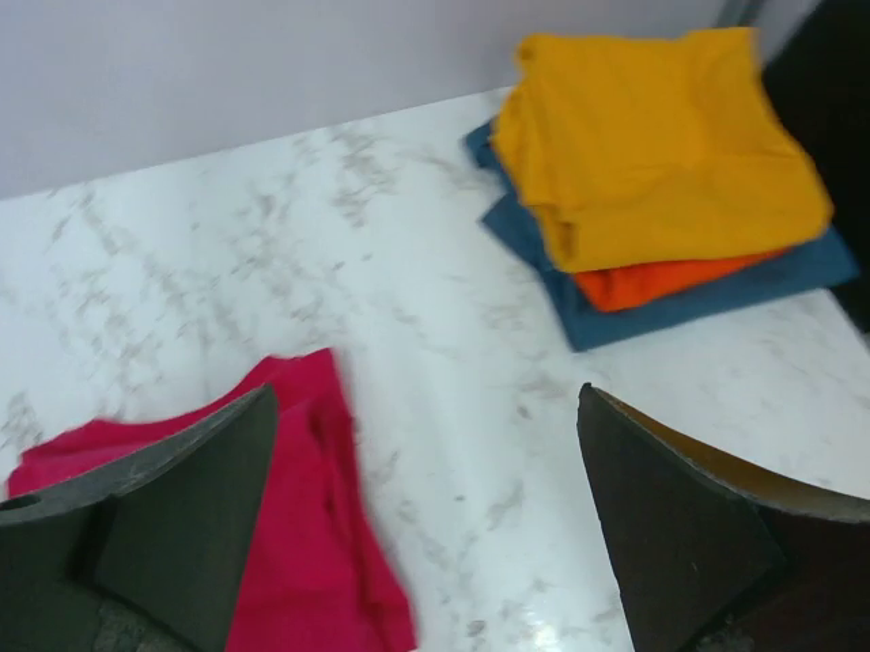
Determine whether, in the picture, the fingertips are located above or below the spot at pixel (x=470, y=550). above
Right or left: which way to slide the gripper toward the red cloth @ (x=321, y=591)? left
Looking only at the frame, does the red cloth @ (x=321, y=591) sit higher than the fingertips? no
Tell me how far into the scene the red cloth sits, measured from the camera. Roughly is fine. 33 cm
